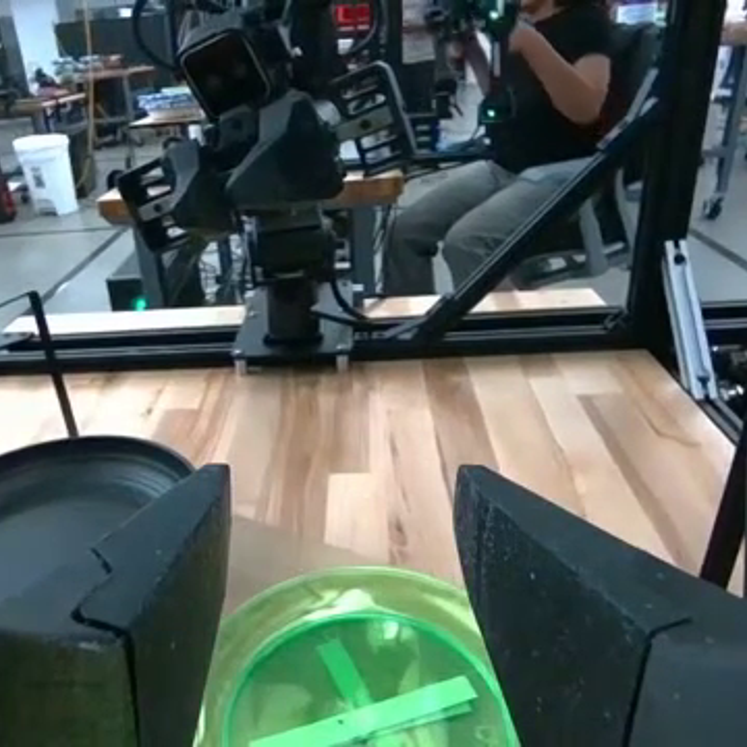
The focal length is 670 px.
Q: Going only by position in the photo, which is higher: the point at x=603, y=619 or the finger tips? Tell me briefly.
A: In the photo, the finger tips appear higher than the point at x=603, y=619.
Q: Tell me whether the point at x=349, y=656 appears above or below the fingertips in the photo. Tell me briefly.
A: In the photo, the point at x=349, y=656 is below the fingertips.
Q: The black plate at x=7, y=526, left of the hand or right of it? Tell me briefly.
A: The black plate at x=7, y=526 lies to the gripper's left.
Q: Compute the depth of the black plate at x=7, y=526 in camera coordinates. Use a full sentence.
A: In this image, the depth of the black plate at x=7, y=526 is roughly 440 mm.
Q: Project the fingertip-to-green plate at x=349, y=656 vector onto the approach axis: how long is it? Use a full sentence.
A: The along-axis distance from the fingertips to the green plate at x=349, y=656 works out to 166 mm.
